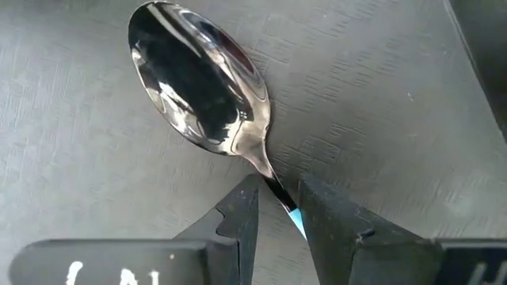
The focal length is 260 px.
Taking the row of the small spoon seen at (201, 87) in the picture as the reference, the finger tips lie below it.
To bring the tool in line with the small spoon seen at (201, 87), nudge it left.
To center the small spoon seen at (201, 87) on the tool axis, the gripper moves 3cm to the left and 4cm up.
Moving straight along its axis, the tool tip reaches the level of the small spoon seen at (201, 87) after 1cm.
